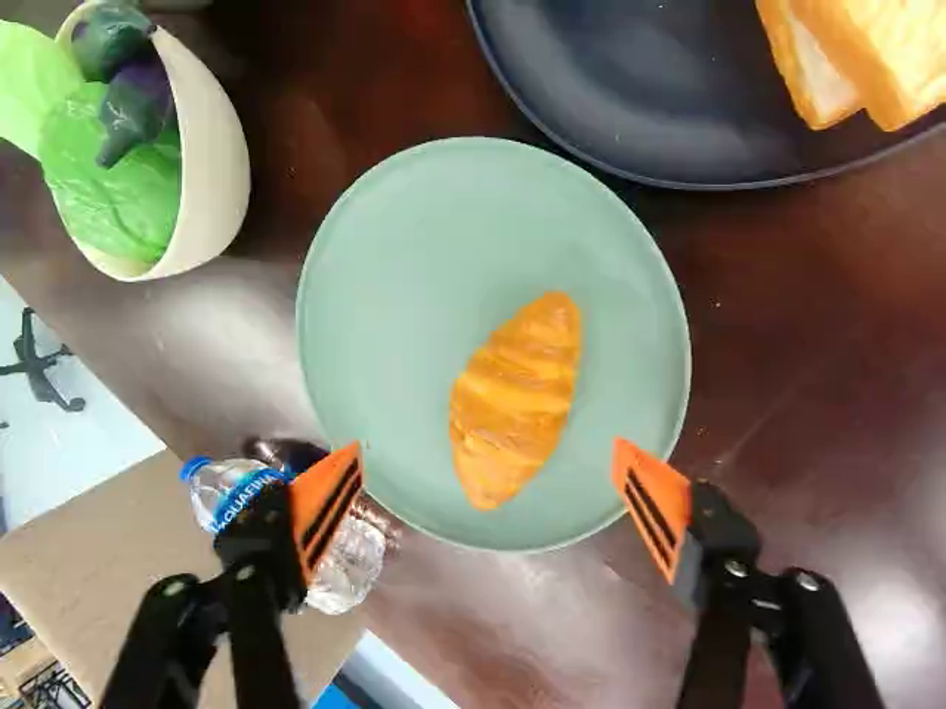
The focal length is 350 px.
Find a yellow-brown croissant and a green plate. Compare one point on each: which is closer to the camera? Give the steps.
Yellow-brown croissant: pixel (510, 398), depth ≈ 18.3 cm
Green plate: pixel (454, 232), depth ≈ 20.6 cm
Compare the depths: 18.3 < 20.6
Closer: yellow-brown croissant
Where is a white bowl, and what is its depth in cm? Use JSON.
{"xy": [215, 155], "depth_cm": 20.5}
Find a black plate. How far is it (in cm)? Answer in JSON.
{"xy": [665, 92], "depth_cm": 16.1}
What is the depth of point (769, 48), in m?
0.146
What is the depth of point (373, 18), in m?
0.201
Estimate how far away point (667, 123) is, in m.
0.162
